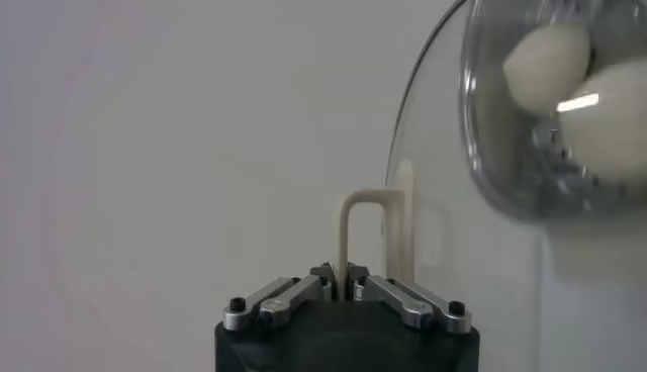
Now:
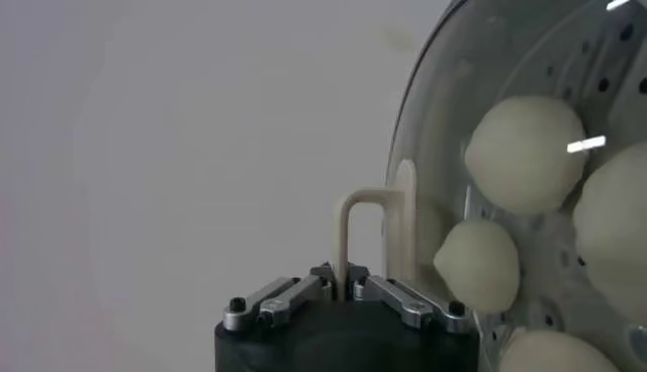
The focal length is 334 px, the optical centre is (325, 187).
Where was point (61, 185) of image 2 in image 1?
[146, 58]
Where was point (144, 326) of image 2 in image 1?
[218, 182]
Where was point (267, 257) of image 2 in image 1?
[328, 127]
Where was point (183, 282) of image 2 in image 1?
[253, 146]
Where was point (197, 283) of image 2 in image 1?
[265, 148]
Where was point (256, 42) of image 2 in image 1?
out of view
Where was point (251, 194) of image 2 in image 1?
[315, 71]
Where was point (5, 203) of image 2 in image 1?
[102, 73]
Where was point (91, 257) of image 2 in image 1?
[173, 122]
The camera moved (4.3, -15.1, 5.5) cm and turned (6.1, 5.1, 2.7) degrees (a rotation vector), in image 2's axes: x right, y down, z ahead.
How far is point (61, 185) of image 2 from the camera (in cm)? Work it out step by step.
Match in image 1: (146, 58)
Lens distortion: small
Corrected for the turn = (146, 58) rotated by (-6.1, -5.1, -2.7) degrees = (107, 101)
Shift in y = 101 - 185 = -84 px
Pixels from centre = 101 - 187 = -86 px
Depth = (focal length * move down - pixels from centre * move ahead) / shift = (334 * (-15.1) - (-86) * 5.5) / (-84) = (-5043.4 - (-473)) / (-84) = -4570.4 / (-84) = 54.4 cm
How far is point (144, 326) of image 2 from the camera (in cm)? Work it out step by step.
Match in image 1: (218, 182)
Lens distortion: small
Corrected for the turn = (218, 182) rotated by (-6.1, -5.1, -2.7) degrees = (184, 224)
Shift in y = 224 - 326 = -102 px
Pixels from centre = 224 - 187 = 37 px
Depth = (focal length * move down - pixels from centre * move ahead) / shift = (334 * (-15.1) - 37 * 5.5) / (-102) = (-5043.4 - 203.5) / (-102) = -5246.9 / (-102) = 51.4 cm
